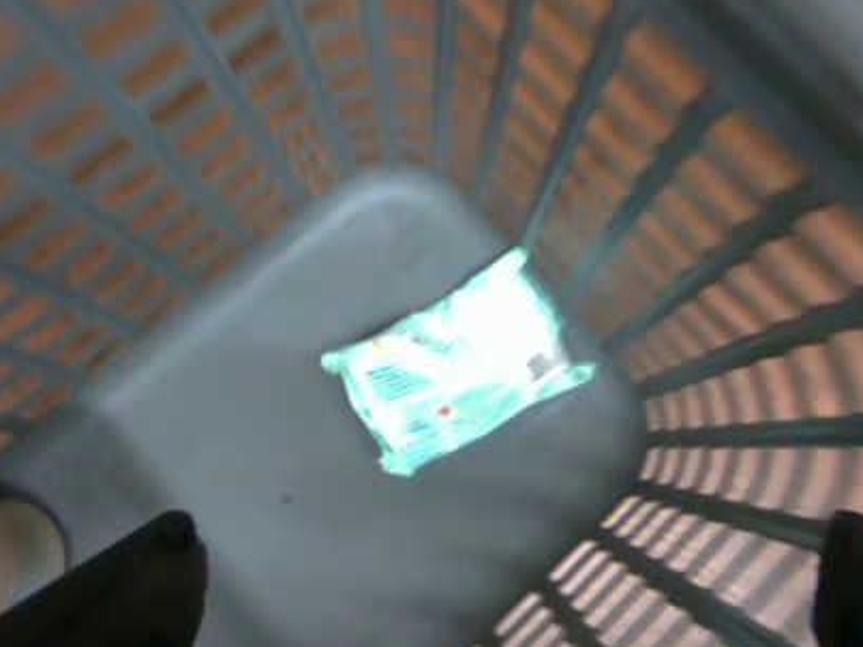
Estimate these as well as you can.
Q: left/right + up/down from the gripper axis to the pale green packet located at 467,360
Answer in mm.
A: 5 millimeters left and 115 millimeters down.
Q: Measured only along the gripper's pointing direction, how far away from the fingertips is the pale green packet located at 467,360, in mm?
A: 248 millimeters.
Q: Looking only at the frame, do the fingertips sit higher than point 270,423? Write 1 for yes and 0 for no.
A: 0.
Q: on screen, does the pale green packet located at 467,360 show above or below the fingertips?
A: Above.
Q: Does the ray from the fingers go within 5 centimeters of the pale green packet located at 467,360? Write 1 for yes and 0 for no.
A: 0
